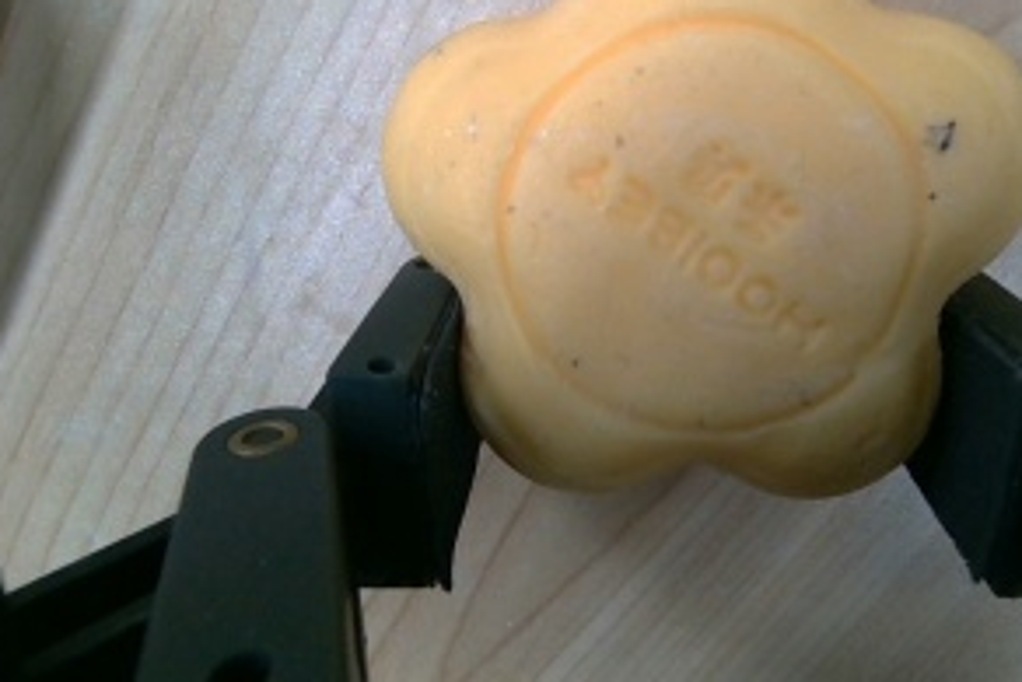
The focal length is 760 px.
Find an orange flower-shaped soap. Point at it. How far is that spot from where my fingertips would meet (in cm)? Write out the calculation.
Where the fingertips would meet: pixel (673, 304), depth ~ 11.2 cm
Orange flower-shaped soap: pixel (705, 187), depth ~ 6.2 cm
Forward = object depth - fingertip depth = 6.2 - 11.2 = -5.0 cm
Right of the fingertips ~ -0.2 cm
Down from the fingertips ~ -1.0 cm
Total distance = sqrt(forward**2 + right**2 + down**2) = sqrt((-5.0)**2 + (-0.2)**2 + (-1.0)**2) = 5.1 cm
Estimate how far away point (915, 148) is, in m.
0.06
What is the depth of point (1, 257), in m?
0.11
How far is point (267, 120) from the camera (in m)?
0.10
